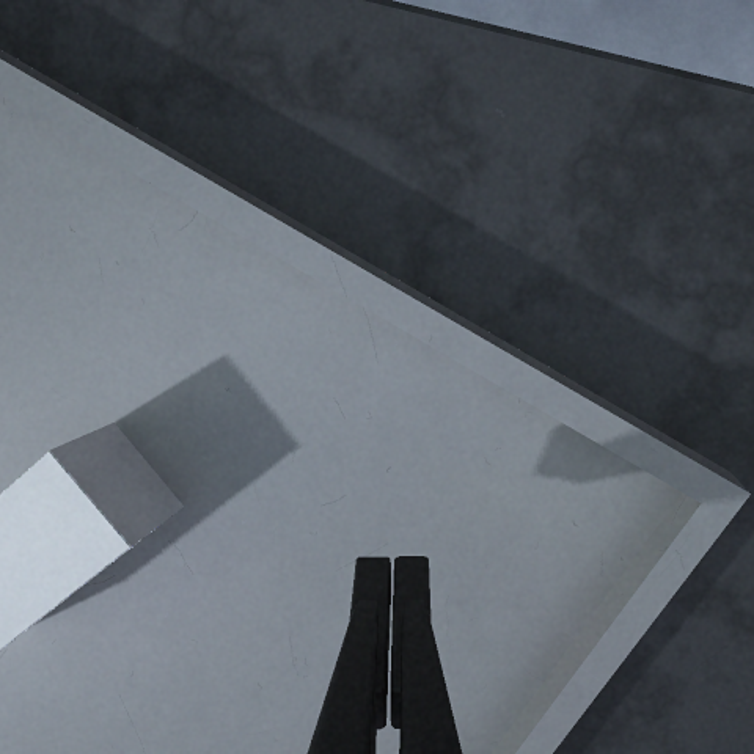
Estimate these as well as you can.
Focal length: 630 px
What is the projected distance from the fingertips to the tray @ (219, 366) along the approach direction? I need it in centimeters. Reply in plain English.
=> The along-axis distance from the fingertips to the tray @ (219, 366) works out to 4.3 cm.
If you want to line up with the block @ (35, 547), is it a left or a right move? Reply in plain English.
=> For alignment with the block @ (35, 547), the direction of travel is left.
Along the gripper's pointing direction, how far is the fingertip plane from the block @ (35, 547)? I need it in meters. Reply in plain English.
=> The block @ (35, 547) lies ahead of the gripper tips, along the gripper axis, by 0.015 m.
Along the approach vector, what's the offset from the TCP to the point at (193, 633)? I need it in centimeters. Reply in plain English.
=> In the pointing direction, the distance still to close between the jaws and the point at (193, 633) is 2.5 cm.
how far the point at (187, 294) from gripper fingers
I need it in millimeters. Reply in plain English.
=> Right now, the point at (187, 294) is 85 mm from the gripper tips.
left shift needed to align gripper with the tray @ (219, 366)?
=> Yes.
